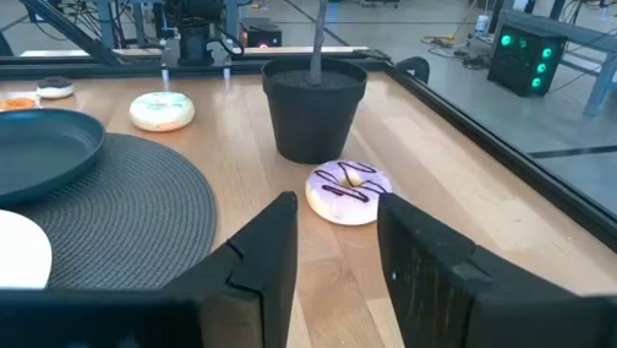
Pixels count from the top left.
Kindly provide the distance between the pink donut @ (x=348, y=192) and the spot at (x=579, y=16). 366.1 centimetres
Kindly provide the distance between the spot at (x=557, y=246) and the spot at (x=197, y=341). 40.0 centimetres
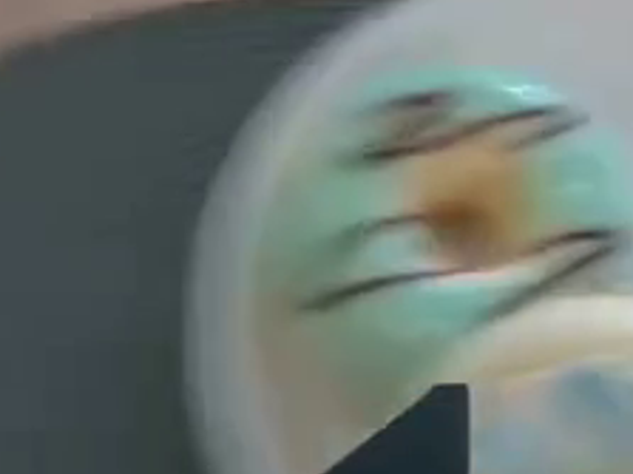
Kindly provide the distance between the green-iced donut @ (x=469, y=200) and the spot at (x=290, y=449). 6.6 centimetres
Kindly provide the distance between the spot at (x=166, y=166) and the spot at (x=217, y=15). 4.9 centimetres
